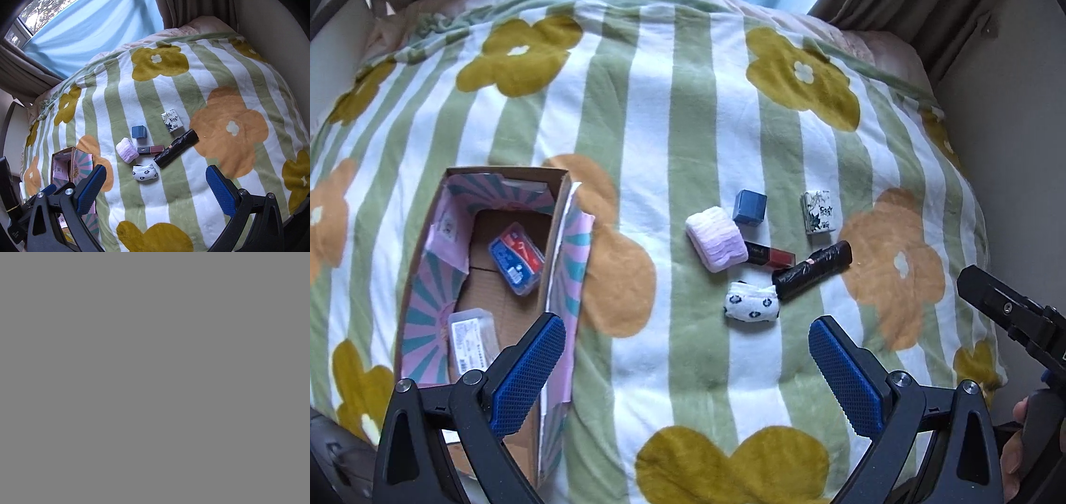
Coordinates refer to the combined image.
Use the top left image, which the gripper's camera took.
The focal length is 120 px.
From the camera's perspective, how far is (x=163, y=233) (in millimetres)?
219

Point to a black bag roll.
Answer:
[176,148]

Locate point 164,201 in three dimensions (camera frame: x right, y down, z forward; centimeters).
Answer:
(2.4, 19.3, 28.9)

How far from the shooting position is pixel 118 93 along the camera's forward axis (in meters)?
0.412

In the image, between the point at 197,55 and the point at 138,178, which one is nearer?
the point at 138,178

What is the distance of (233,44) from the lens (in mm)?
388

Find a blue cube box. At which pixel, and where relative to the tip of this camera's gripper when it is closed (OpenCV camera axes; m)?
(139, 132), offset (-0.049, -0.034, 0.222)

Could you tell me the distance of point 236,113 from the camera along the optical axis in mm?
300

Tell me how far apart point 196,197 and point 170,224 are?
0.098 m

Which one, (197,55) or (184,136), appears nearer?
(184,136)

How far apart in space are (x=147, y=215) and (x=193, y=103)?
360 millimetres

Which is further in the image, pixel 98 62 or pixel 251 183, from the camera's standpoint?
pixel 98 62

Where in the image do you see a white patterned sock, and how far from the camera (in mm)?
(144, 172), 302 mm

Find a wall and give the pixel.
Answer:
(271,23)

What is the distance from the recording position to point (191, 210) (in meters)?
0.244

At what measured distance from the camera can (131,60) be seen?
0.470 metres

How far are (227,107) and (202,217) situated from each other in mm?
318

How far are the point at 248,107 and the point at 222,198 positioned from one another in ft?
1.164

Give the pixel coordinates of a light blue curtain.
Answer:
[87,35]

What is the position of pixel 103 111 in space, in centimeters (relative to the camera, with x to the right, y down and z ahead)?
(-20.7, -8.0, 43.2)

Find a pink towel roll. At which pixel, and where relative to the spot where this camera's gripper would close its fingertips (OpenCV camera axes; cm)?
[127, 150], offset (-8.2, 1.7, 20.2)

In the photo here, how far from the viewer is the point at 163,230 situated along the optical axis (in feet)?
0.738

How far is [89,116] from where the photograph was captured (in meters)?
0.447
